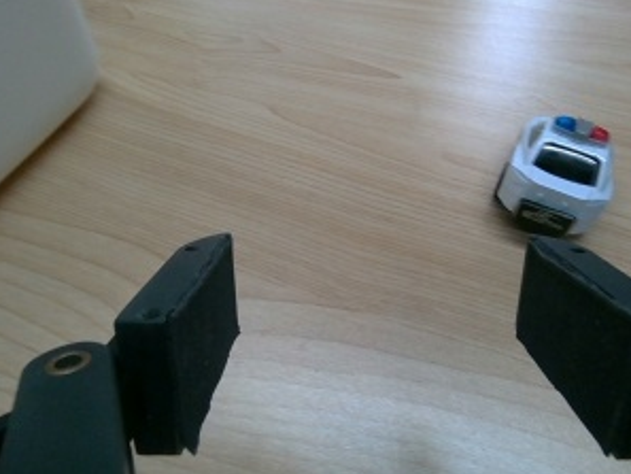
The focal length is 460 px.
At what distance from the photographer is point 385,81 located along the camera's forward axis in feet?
0.832

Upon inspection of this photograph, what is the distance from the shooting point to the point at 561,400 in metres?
0.149

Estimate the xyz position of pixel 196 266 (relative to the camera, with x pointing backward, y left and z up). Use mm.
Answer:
(-85, 21, -5)

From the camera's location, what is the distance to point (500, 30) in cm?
28.5

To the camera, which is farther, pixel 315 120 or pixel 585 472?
pixel 315 120

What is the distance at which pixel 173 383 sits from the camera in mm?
68

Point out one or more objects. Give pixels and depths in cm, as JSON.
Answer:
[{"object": "car", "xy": [559, 175], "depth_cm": 17.5}]

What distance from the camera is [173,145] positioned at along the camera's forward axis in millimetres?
224

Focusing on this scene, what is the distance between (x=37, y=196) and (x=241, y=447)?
0.142 m

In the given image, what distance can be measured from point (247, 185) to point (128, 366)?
146mm

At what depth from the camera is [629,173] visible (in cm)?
21.2

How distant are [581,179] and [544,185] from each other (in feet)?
0.052

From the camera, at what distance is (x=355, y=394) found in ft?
0.500

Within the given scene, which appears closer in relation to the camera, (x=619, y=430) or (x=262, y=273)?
(x=619, y=430)

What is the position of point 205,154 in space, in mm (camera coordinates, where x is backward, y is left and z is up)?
(-220, 52, 39)

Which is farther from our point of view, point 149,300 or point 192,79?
point 192,79

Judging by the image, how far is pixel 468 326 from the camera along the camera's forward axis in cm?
16.6

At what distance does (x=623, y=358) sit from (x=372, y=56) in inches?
9.33
